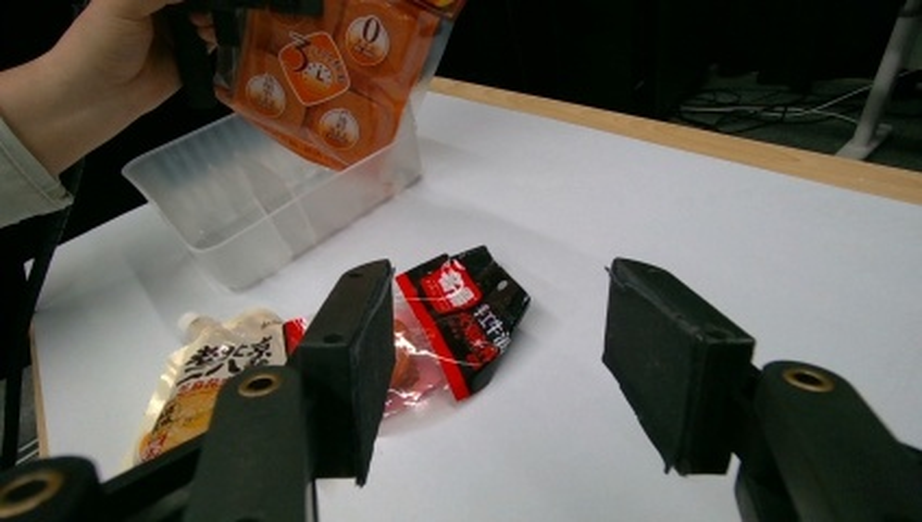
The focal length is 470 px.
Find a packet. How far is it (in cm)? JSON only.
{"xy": [468, 301], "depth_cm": 31.0}
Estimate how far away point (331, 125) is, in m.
0.405
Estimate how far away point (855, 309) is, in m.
0.261
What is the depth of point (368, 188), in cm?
42.7
